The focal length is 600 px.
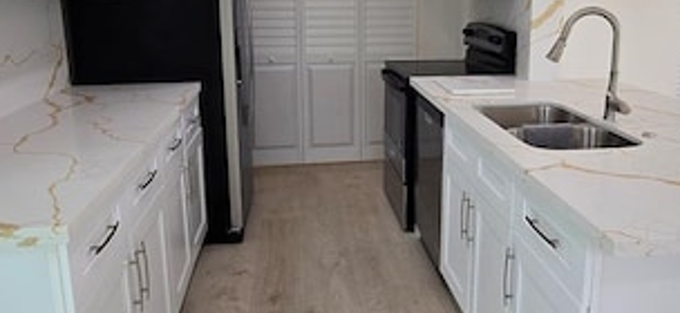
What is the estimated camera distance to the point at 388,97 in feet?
11.7

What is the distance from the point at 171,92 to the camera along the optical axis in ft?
9.17

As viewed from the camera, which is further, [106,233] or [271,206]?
[271,206]

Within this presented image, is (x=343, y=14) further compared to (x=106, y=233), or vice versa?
(x=343, y=14)

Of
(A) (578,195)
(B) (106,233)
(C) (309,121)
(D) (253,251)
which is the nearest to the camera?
(A) (578,195)

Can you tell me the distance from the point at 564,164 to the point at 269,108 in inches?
126

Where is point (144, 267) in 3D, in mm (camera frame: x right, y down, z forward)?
(-590, 333, 1980)

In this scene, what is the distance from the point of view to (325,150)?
4655mm

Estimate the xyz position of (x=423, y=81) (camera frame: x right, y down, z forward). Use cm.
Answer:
(42, -37, 290)

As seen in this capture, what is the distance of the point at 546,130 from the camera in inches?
87.9

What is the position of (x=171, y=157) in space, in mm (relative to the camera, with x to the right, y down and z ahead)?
(-632, -5, 2409)

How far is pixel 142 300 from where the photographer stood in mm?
1947

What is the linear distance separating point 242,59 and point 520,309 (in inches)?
78.3

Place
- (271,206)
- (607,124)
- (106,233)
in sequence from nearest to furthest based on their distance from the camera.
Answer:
(106,233) → (607,124) → (271,206)

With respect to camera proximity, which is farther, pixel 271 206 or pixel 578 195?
pixel 271 206

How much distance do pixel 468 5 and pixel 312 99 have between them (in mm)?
1339

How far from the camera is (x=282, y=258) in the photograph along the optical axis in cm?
313

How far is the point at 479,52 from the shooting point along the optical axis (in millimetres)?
3387

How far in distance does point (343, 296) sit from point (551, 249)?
1.42 metres

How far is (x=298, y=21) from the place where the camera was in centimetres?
433

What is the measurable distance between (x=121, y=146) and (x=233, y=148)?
1.21 meters

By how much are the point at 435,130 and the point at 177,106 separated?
3.56ft

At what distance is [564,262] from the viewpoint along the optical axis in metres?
1.41
